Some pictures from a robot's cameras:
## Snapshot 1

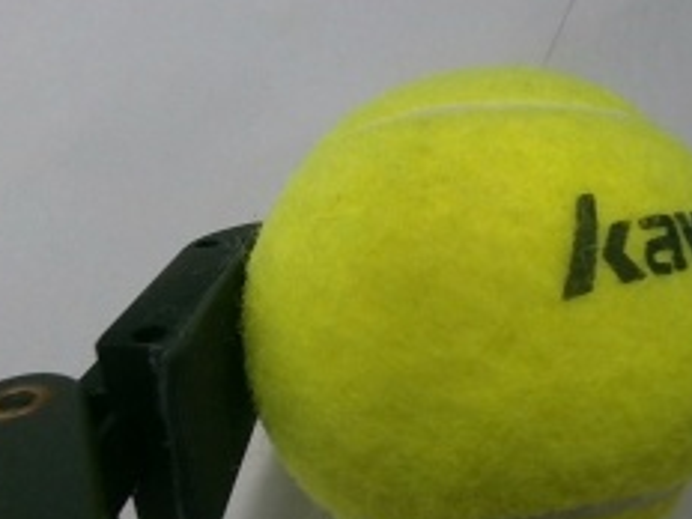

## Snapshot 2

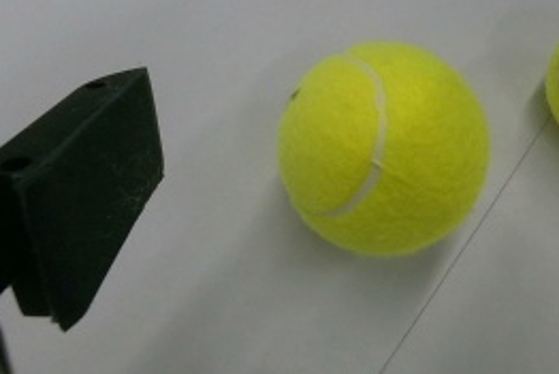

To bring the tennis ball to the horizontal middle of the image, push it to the left.
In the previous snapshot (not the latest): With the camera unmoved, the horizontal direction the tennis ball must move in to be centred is left.
